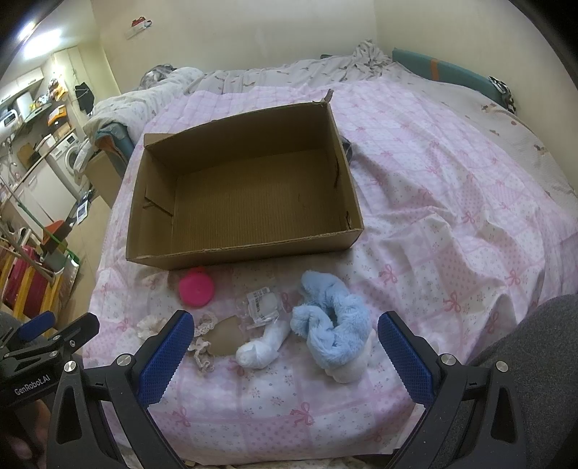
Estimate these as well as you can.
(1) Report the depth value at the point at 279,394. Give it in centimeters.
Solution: The depth is 18.5 centimeters.
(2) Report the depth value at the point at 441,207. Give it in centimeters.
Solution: The depth is 26.6 centimeters.
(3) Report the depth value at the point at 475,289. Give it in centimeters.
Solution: The depth is 17.2 centimeters.
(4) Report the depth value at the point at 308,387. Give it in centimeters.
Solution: The depth is 18.7 centimeters.
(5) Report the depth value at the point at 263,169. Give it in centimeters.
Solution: The depth is 34.1 centimeters.
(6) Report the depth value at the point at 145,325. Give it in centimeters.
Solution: The depth is 22.6 centimeters.
